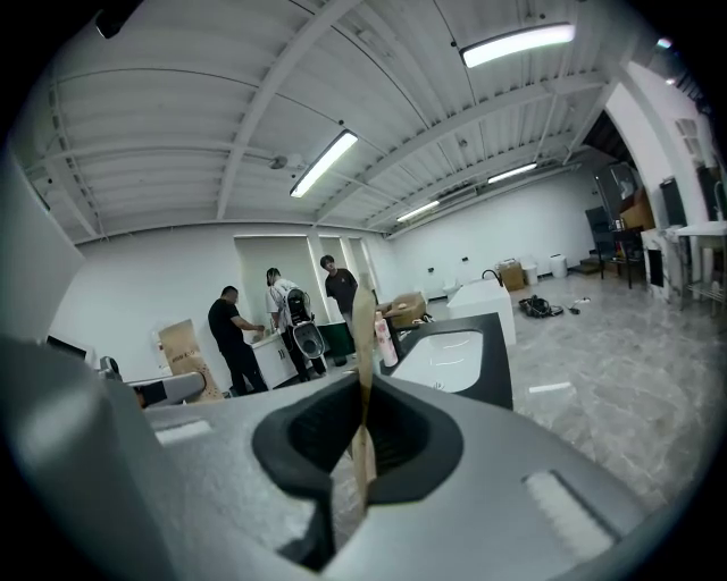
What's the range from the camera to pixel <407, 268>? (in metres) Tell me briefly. 5.20 m.
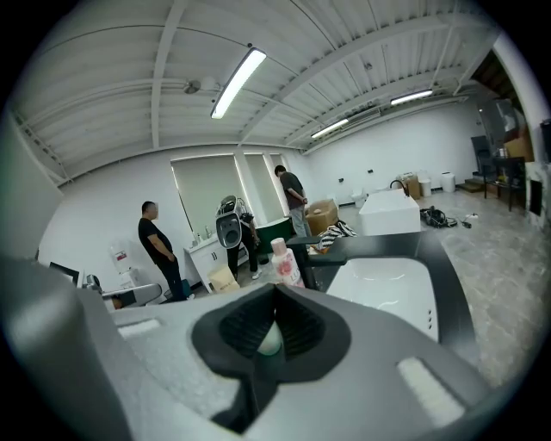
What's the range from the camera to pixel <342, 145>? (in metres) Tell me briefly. 3.95 m.
